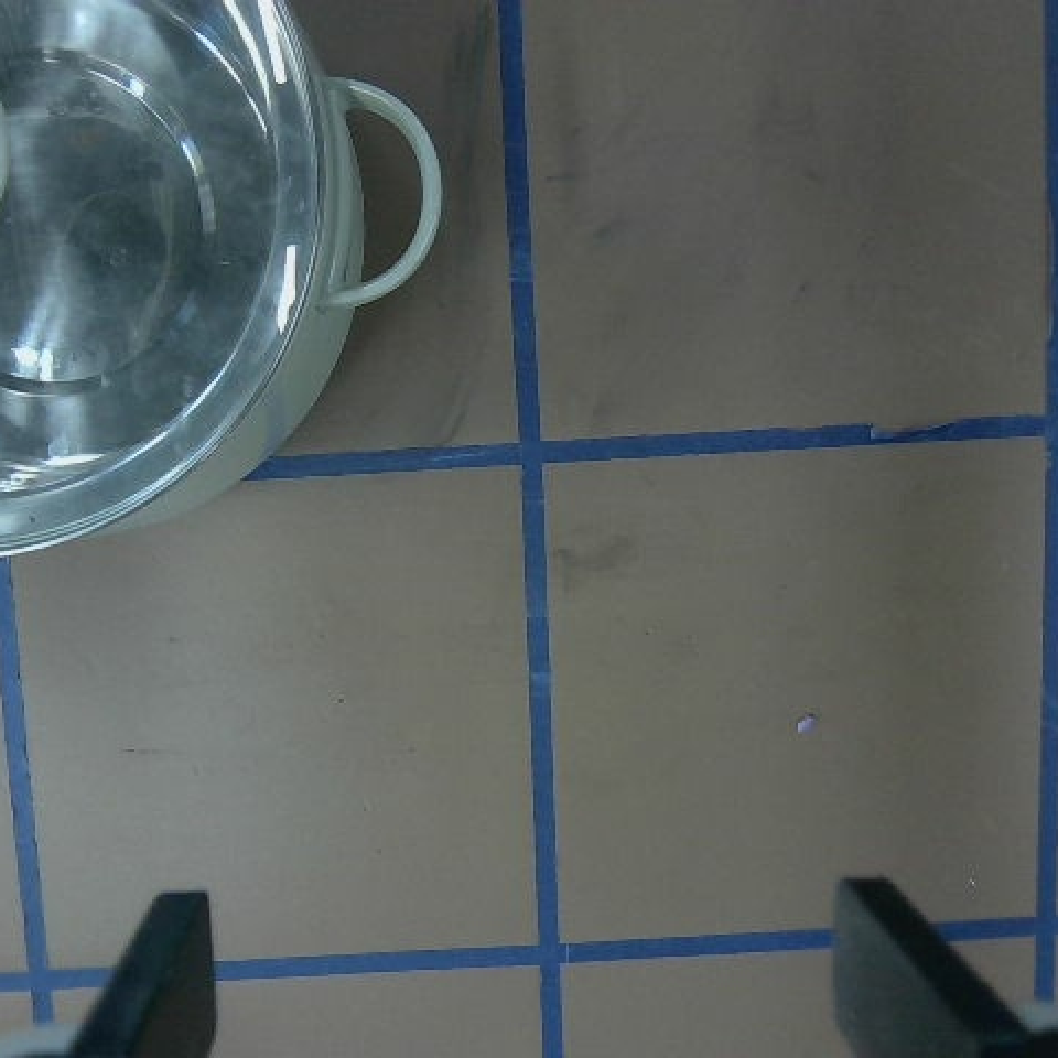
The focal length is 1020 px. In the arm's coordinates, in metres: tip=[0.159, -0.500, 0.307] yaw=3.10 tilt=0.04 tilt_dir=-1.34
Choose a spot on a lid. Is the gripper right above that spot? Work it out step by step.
Lid: at (102, 285)
Going straight down, the gripper lands at: (474, 617)
Gap right in the image ≈ -0.139 m
Gap up in the image ≈ 0.138 m
Image right, in the arm's axes = (cos(yaw), sin(yaw)) = (cos(3.10), sin(3.10)) = (-0.999, 0.042)
Image up, in the arm's axes = (-sin(yaw), cos(yaw)) = (-0.042, -0.999)
Move = gap right · image right + gap up · image up = -0.139 · (-0.999, 0.042) + 0.138 · (-0.042, -0.999) = (0.133, -0.144) m
Target = tip + move = (0.159, -0.500) + (0.133, -0.144) = (0.292, -0.644) m
Length of the move = √(0.133² + (-0.144)²) = 0.196 m
Lined up (within 0.02 m)? 0.196 ≥ 0.02, so no
